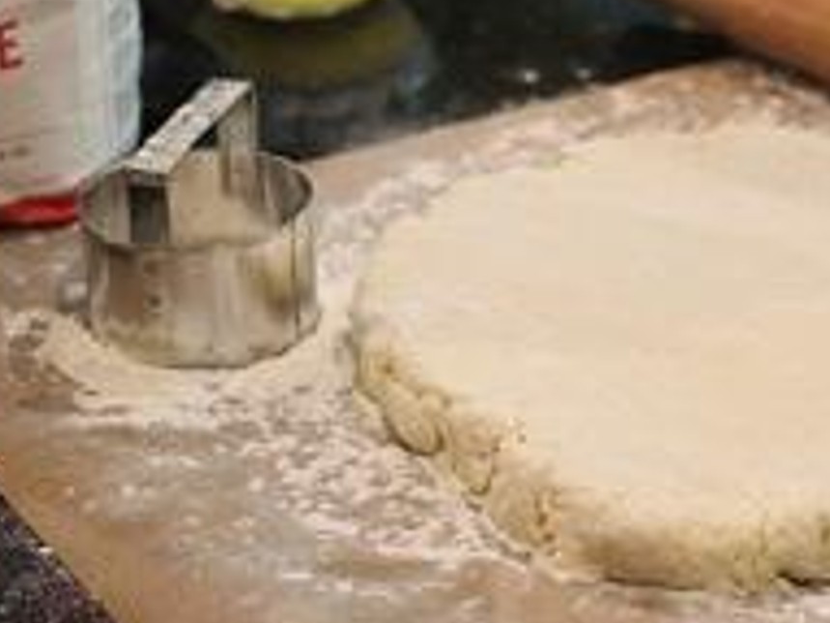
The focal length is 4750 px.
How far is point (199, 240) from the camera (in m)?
1.36
